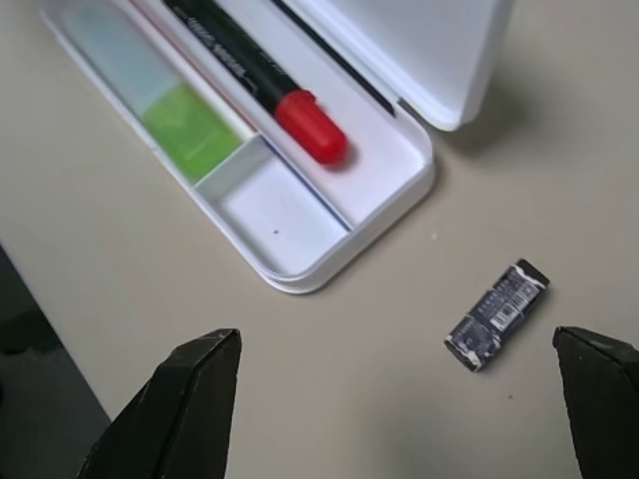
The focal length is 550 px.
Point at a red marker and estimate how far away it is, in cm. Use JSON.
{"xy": [246, 61], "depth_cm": 23.3}
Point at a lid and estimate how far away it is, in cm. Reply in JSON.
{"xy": [429, 40], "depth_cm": 19.4}
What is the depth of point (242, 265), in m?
0.23
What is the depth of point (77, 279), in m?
0.23
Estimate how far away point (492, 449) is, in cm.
20.0
